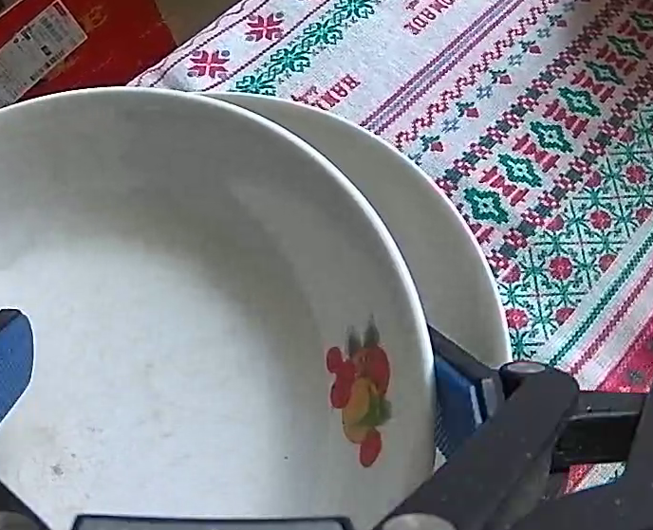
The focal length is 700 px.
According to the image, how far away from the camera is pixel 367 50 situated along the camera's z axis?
0.252 meters

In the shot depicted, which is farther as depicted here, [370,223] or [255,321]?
[255,321]

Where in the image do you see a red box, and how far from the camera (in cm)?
(38, 45), 68.6 cm

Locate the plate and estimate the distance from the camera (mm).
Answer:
(142,272), 168 mm

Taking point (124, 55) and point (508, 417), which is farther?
point (124, 55)

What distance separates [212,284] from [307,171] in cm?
3.7

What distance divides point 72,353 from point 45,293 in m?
0.019

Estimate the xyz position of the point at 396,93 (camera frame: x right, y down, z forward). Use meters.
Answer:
(0.025, -0.059, 0.241)

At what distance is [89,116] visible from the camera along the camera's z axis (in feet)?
0.551

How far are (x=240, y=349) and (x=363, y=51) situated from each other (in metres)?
0.138

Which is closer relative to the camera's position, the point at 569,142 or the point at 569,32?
the point at 569,142

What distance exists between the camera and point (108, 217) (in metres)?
0.171

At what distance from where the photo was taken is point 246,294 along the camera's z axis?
0.527 ft

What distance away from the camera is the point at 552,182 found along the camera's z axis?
0.217 metres

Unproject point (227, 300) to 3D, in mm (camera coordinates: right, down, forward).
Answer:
(-23, 8, 162)

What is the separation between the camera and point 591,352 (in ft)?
0.622

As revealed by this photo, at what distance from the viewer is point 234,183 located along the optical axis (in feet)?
0.528

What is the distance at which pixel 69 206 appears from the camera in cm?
17.3

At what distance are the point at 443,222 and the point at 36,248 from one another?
0.103 metres
